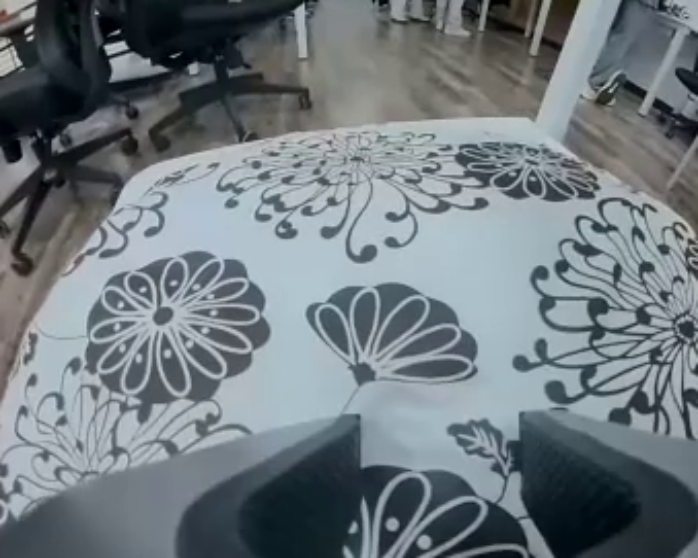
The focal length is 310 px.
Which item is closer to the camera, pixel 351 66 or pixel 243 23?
pixel 243 23

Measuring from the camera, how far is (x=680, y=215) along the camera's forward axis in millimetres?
780

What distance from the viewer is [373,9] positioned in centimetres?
343.8

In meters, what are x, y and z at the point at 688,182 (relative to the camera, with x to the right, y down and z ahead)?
(1.659, -0.504, 0.922)

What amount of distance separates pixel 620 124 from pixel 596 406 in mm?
2145

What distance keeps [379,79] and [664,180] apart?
5.171ft

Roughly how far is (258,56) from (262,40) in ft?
1.918

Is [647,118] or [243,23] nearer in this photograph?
[243,23]

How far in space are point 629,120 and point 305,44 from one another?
2.170 m

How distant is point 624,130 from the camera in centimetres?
123.3

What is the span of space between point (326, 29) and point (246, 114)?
1.934m

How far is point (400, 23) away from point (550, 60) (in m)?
1.634

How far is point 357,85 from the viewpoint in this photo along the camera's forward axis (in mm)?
1487

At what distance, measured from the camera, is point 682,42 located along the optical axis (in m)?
1.022

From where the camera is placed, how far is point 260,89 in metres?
1.212

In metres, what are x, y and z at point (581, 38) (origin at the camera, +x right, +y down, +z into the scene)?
(0.194, -0.225, 0.184)

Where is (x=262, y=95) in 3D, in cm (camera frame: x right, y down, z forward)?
(-46.4, -88.4, 145.0)

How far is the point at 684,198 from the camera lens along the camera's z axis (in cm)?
84.2

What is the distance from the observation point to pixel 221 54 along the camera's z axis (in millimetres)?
1071

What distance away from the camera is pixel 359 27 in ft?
8.315

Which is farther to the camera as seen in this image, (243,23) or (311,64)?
(311,64)
